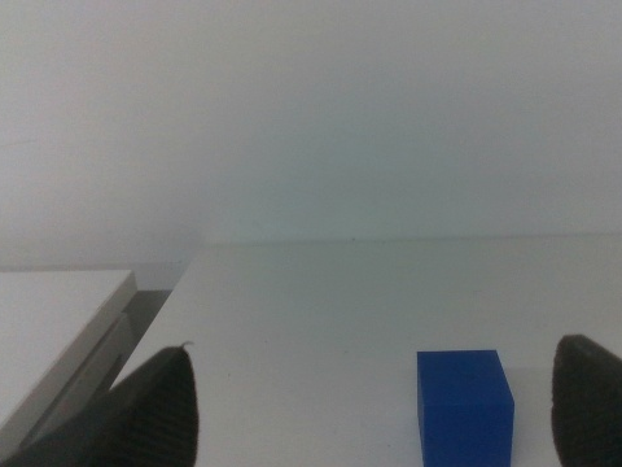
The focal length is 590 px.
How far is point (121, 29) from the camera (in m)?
0.568
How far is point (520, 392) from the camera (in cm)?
40.8
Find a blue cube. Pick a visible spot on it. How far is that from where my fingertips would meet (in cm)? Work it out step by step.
Where the fingertips would meet: at (374, 386), depth ≈ 11.9 cm
Blue cube: at (465, 400), depth ≈ 31.8 cm
Forward = object depth - fingertip depth = 31.8 - 11.9 = 19.9 cm
Right of the fingertips ≈ 5.6 cm
Down from the fingertips ≈ 5.9 cm
Total distance = √(forward² + right² + down²) = √(19.9² + 5.6² + 5.9²) = 21.5 cm
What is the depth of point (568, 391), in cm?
11.0
